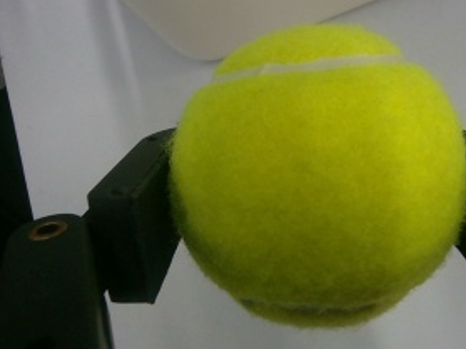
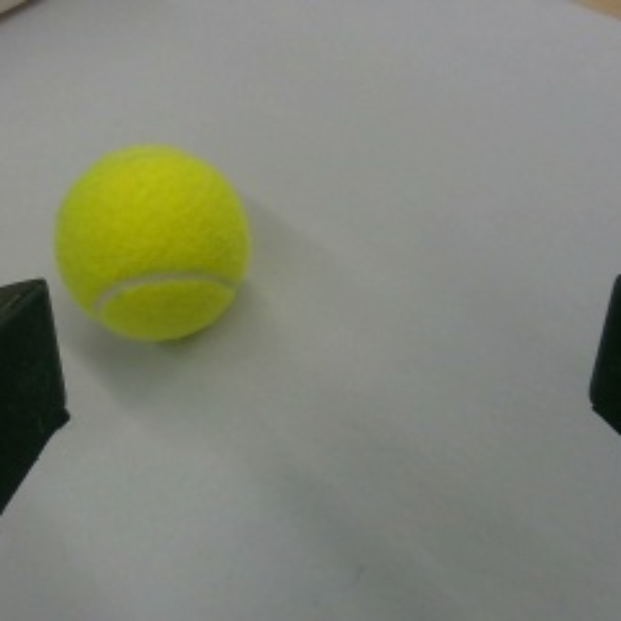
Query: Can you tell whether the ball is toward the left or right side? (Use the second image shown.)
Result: Left
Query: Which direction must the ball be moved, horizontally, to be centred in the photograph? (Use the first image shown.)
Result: Left
